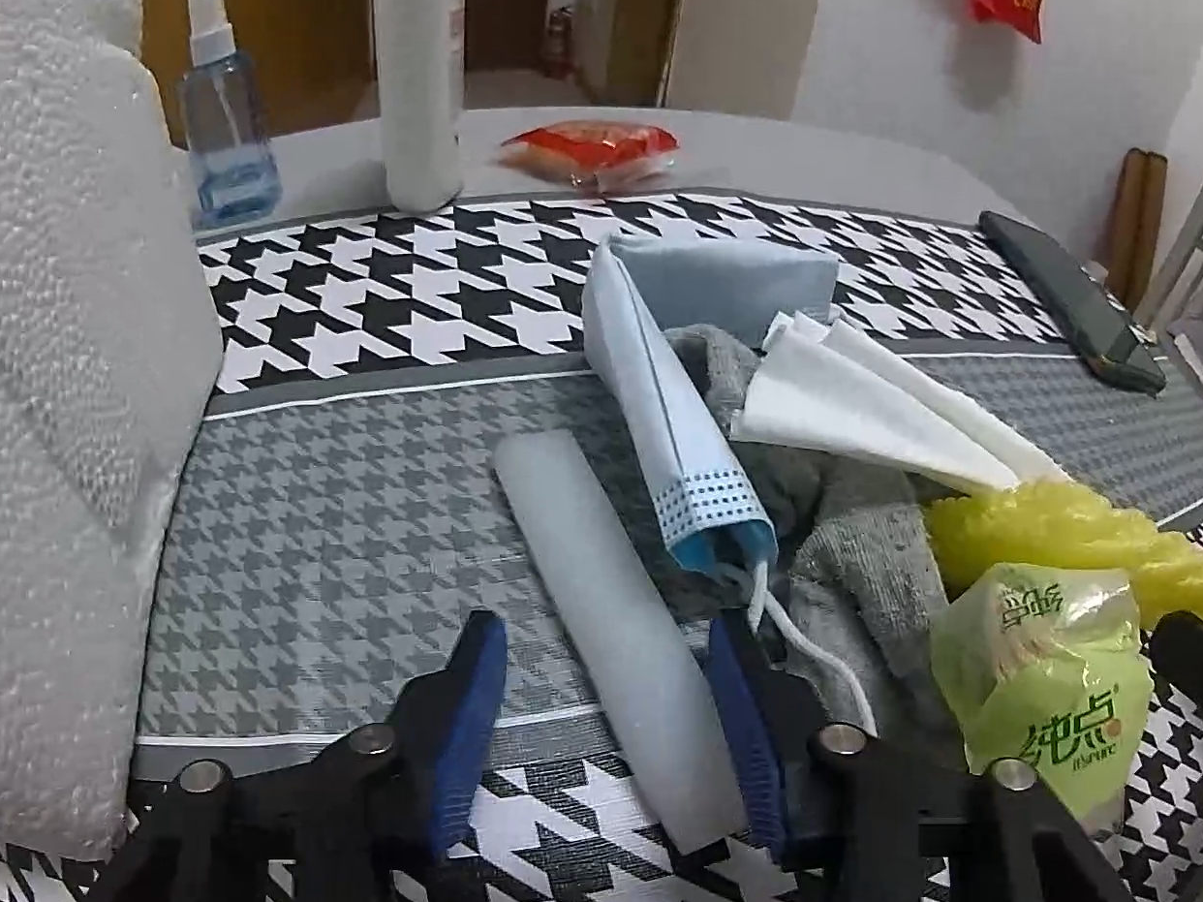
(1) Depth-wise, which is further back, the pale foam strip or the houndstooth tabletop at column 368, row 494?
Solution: The houndstooth tabletop.
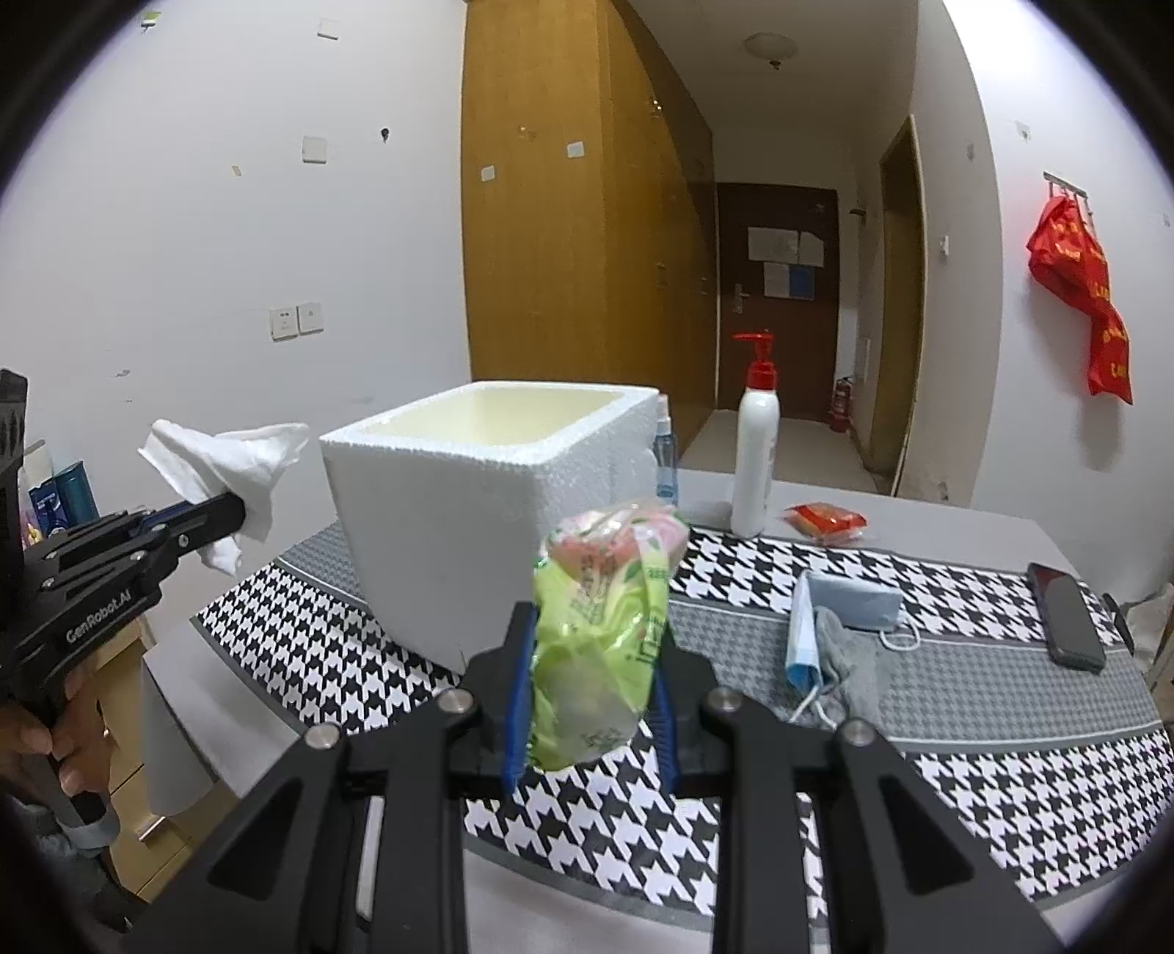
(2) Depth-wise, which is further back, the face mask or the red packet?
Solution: The red packet.
